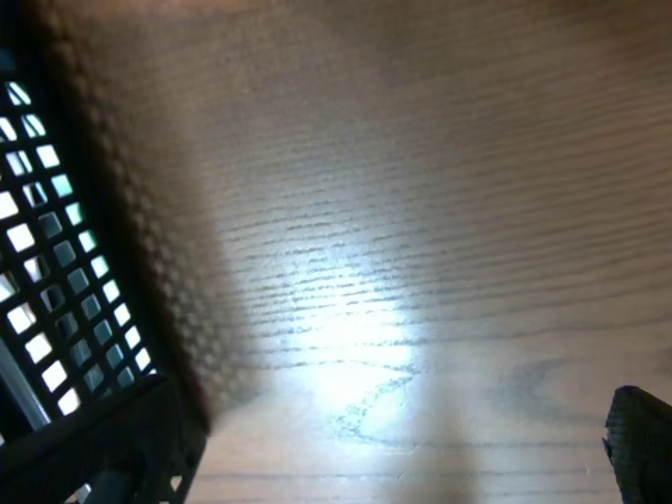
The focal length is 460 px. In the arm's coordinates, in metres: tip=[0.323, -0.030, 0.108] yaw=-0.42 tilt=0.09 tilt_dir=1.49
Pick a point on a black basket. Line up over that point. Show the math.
Black basket: pixel (53, 338)
Where the gripper would land: (400, 237)
Error right in the picture ≈ -0.125 m
Error up in the picture ≈ -0.021 m
Picture right, in the arm's axes = (cos(yaw), sin(yaw)) = (cos(-0.42), sin(-0.42)) = (0.913, -0.408)
Picture up, in the arm's axes = (-sin(yaw), cos(yaw)) = (0.408, 0.913)
Move = error right · picture right + error up · picture up = -0.125 · (0.913, -0.408) + (-0.021) · (0.408, 0.913) = (-0.123, 0.032) m
New position = tip + move = (0.323, -0.030) + (-0.123, 0.032) = (0.200, 0.002) m
Distance to move = √((-0.123)² + 0.032²) = 0.127 m
Lined up before moving (within 0.02 m)? 0.127 ≥ 0.02, so no
